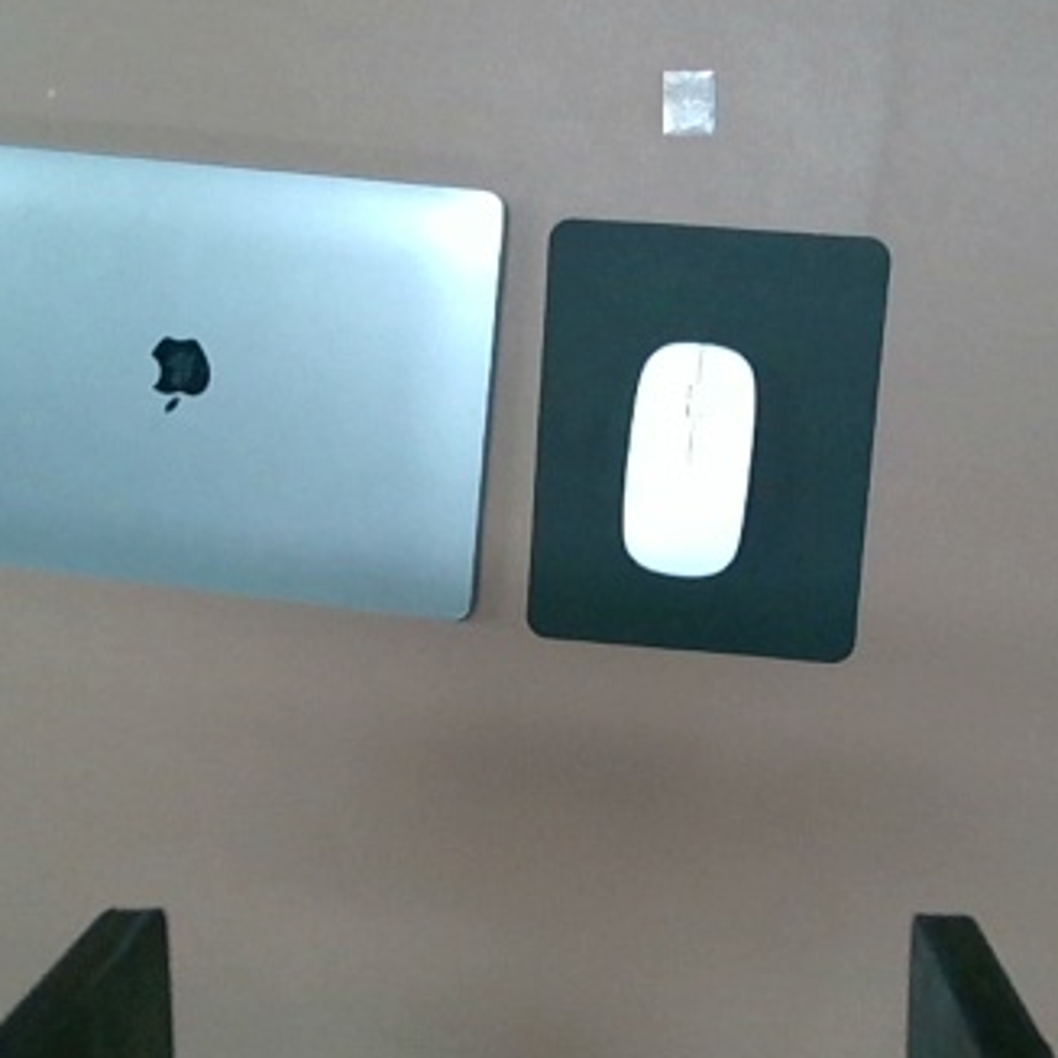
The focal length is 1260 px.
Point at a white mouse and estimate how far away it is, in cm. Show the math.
Location: (694, 399)
Opposite edges: (677, 577), (700, 345)
Apparent span = √((700 − 677)² + (577 − 345)²) = 233 px
Actual span ≈ 11.4 cm
Distance from the camera = focal length × actual span / apparent span = 1260 × 11.4 / 233 = 61.6 cm
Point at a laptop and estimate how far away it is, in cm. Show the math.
Location: (205, 376)
Opposite edges: (169, 583), (208, 167)
Apparent span = √((208 − 169)² + (583 − 167)²) = 418 px
Actual span ≈ 20.8 cm
Distance from the camera = focal length × actual span / apparent span = 1260 × 20.8 / 418 = 62.7 cm
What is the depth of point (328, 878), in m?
0.658
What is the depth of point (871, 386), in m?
0.600
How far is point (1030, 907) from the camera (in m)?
0.628
